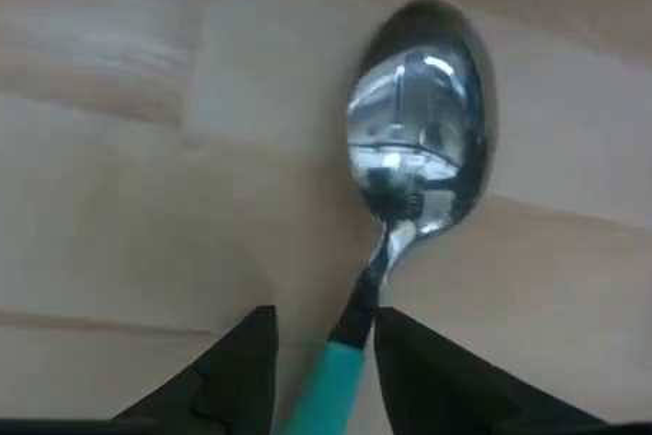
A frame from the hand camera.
Rotate the picture 270 degrees clockwise. Does the teal-handled spoon at pixel <419, 113> end up above or below the teal handle at pixel <313, 412>?
Answer:
Above.
Drawing a vertical divider line midway between the teal handle at pixel <313, 412> and the teal-handled spoon at pixel <419, 113>, which side of it is the teal-handled spoon at pixel <419, 113> on, right or left?
Answer:
Right.
